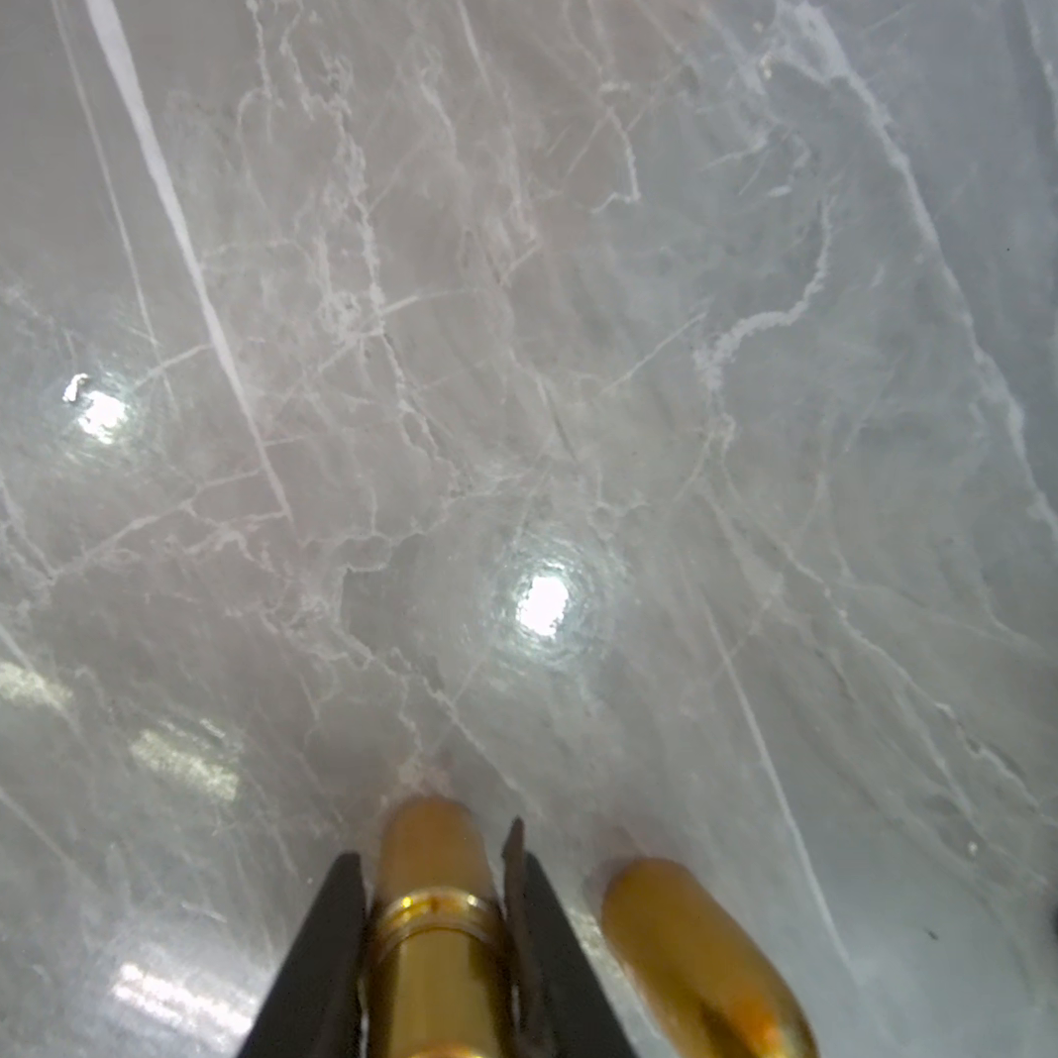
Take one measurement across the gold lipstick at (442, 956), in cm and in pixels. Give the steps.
True size ~ 1.7 cm
Edges: (366, 957), (510, 956)
Size in the image = sqrt((510 - 366)**2 + (957 - 956)**2) = 144 px
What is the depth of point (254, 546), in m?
0.118
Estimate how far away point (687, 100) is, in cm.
13.0
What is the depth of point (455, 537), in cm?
12.1
